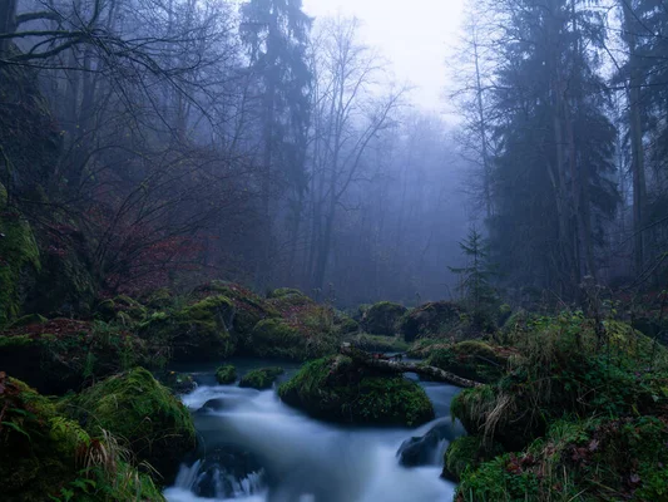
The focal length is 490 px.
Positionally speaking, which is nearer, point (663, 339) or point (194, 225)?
point (663, 339)

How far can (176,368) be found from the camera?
382 inches

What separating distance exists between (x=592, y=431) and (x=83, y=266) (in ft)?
35.0

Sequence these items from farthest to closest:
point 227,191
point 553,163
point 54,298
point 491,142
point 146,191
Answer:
point 491,142 → point 553,163 → point 227,191 → point 146,191 → point 54,298

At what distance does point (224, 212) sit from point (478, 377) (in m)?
11.0

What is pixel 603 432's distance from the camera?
3.70m

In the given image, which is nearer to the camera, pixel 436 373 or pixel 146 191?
pixel 436 373

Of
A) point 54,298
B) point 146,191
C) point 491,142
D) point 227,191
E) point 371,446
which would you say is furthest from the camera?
point 491,142

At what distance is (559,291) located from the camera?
16231 millimetres

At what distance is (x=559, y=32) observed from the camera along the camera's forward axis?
18816 mm

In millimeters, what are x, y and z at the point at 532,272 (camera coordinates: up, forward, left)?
(-922, 20574, -8319)

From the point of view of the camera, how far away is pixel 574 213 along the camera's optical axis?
17.4 metres

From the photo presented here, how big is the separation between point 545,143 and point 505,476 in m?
17.4

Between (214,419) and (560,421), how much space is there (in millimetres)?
4723

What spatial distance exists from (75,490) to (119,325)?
7329mm

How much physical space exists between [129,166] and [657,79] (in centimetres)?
1887

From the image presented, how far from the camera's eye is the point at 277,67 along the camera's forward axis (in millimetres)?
27387

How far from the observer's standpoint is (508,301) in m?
20.0

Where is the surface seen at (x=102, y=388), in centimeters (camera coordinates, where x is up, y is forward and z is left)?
(-148, 537, 249)

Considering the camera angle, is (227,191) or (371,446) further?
(227,191)

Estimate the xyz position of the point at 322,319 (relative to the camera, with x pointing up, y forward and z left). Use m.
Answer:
(-1.90, 13.73, 0.31)

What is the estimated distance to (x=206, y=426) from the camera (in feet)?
22.1

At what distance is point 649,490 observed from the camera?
10.4ft
